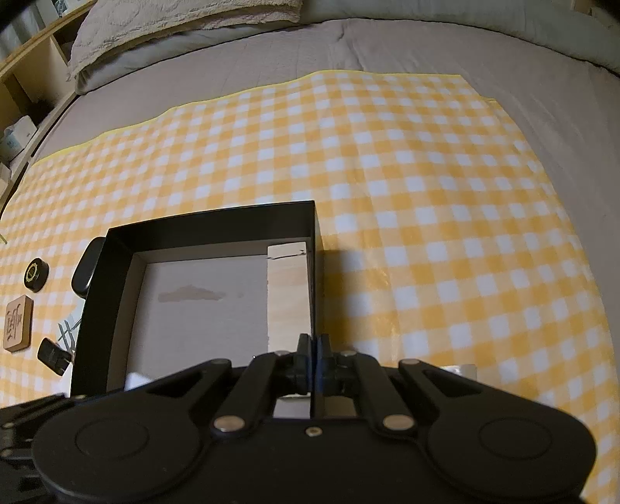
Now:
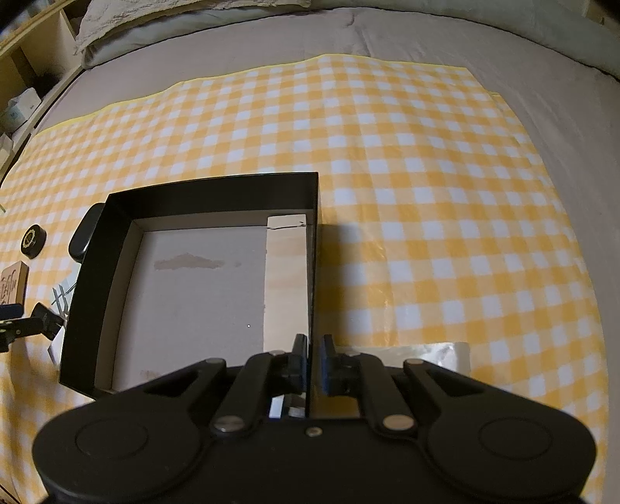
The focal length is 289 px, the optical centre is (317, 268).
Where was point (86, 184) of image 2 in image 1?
[85, 216]
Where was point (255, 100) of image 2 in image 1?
[249, 124]
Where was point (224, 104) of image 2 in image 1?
[218, 129]
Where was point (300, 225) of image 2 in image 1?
[301, 253]
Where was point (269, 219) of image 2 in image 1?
[270, 248]
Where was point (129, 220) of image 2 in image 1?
[131, 252]
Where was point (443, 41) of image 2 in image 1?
[436, 48]
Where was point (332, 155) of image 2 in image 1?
[331, 179]
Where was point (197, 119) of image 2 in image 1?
[192, 146]
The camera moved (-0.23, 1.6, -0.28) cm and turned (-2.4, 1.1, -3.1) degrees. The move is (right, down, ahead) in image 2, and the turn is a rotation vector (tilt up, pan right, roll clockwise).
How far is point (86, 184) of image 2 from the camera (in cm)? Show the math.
In image 1: (85, 216)
Lens distortion: too large to triangulate
Depth: about 32.2 cm
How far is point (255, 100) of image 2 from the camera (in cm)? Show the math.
In image 1: (249, 124)
Lens distortion: too large to triangulate
Depth: about 35.3 cm
